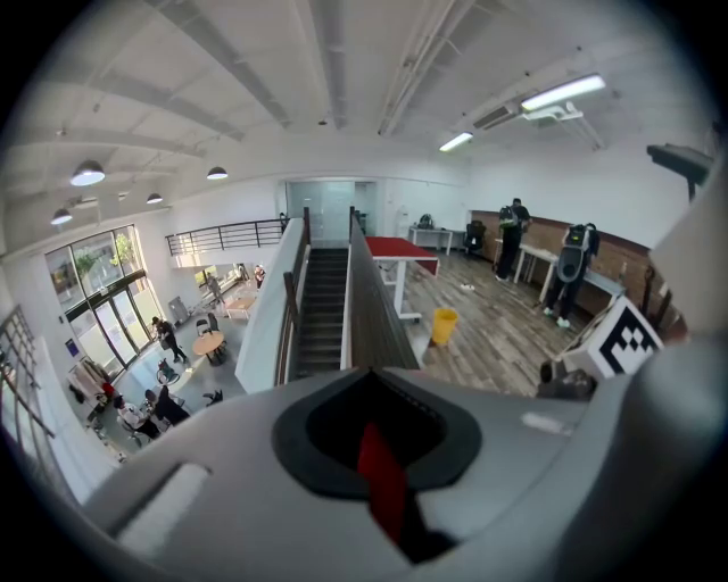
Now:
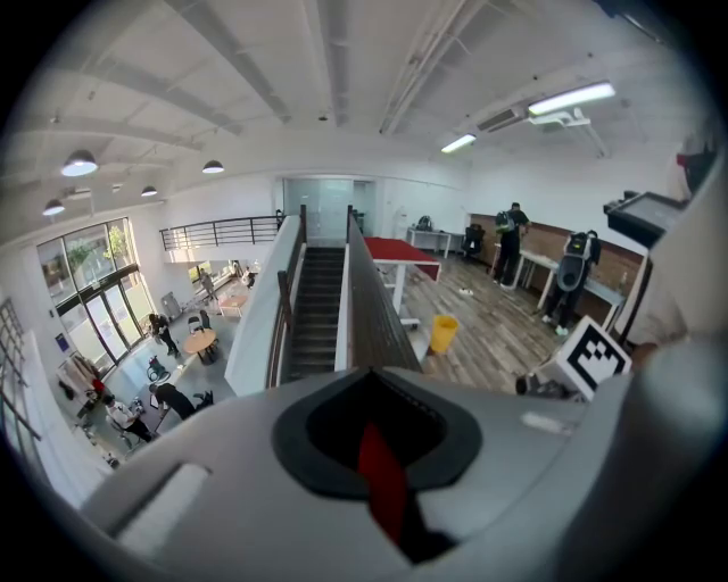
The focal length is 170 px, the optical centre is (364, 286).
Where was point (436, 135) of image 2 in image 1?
[434, 135]
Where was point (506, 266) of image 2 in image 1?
[507, 261]
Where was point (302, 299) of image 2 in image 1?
[307, 299]
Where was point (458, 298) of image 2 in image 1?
[460, 293]
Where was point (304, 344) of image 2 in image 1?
[311, 343]
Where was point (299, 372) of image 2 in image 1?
[307, 370]
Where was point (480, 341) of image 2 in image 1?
[481, 333]
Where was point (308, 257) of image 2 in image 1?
[313, 258]
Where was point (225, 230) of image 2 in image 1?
[231, 234]
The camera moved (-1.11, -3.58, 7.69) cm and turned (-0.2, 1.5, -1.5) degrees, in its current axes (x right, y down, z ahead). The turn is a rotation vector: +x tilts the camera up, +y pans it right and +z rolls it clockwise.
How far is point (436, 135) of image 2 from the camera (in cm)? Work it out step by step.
Match in image 1: (434, 135)
Lens distortion: too large to triangulate
Estimated depth ≈ 346.5 cm
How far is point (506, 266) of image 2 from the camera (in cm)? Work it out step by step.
Match in image 1: (507, 261)
Lens distortion: too large to triangulate
Estimated depth ≈ 260.4 cm
